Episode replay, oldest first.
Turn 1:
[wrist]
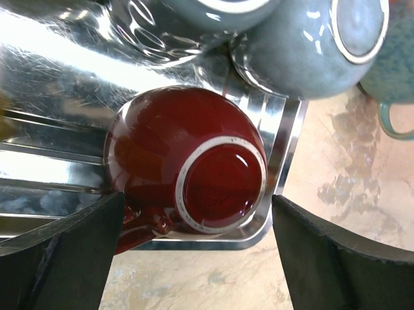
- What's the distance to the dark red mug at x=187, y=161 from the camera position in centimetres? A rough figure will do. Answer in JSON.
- {"result_cm": 12}
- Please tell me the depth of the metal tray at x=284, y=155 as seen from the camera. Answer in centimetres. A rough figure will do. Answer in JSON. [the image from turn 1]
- {"result_cm": 25}
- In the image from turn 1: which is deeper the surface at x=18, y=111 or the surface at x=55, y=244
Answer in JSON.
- {"result": "surface at x=18, y=111"}
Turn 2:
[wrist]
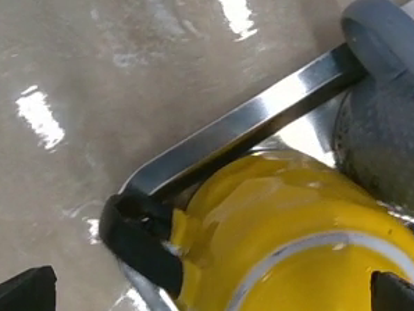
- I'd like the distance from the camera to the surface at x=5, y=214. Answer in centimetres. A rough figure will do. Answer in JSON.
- {"result_cm": 24}
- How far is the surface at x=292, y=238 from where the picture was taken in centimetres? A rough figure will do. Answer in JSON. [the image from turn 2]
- {"result_cm": 16}
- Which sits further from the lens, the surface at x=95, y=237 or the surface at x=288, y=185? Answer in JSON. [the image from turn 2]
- {"result": "surface at x=95, y=237"}
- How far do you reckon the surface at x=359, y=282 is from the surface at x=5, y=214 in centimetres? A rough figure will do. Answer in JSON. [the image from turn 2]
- {"result_cm": 16}
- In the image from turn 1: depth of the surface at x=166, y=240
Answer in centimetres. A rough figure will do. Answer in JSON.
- {"result_cm": 21}
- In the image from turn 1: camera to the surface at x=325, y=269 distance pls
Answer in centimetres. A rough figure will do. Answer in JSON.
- {"result_cm": 8}
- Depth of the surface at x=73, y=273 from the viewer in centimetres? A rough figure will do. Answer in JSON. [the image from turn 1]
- {"result_cm": 9}
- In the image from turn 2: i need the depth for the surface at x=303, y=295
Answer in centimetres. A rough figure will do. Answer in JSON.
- {"result_cm": 16}
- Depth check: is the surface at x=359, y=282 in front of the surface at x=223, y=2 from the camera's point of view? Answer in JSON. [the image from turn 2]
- {"result": true}
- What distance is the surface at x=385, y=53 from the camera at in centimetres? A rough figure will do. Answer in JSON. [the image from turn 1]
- {"result_cm": 23}
